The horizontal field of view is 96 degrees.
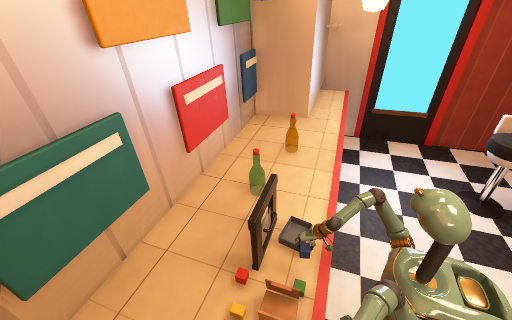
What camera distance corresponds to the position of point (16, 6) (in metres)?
0.69

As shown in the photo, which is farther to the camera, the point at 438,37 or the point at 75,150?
the point at 438,37

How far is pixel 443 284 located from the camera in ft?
2.48

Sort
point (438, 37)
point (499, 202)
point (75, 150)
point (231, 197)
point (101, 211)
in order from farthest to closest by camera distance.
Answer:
point (438, 37)
point (499, 202)
point (231, 197)
point (101, 211)
point (75, 150)

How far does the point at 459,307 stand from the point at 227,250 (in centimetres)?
92.4

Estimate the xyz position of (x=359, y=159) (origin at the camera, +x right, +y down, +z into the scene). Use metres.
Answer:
(1.611, -0.008, 3.626)

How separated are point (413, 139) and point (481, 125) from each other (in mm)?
863

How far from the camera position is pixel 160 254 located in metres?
1.22

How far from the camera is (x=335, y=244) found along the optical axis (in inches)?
93.61

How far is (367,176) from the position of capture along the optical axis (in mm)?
3269

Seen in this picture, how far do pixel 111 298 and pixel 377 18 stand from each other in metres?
4.12

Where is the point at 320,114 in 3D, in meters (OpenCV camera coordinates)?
(0.734, -0.518, 2.652)

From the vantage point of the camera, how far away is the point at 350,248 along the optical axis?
2332 millimetres

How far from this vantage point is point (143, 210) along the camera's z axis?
1.30 metres

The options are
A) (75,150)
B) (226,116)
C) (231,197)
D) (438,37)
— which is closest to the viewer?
(75,150)

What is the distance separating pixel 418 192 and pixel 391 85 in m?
3.64

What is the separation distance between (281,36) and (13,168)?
217.4 cm

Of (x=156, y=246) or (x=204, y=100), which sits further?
(x=204, y=100)

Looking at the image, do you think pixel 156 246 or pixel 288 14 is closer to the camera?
pixel 156 246

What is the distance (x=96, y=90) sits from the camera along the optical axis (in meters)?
0.95

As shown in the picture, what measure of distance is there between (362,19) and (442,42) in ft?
3.60

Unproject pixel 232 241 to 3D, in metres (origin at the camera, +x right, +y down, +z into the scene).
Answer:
(-0.128, 0.444, 1.270)

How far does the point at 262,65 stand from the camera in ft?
8.00
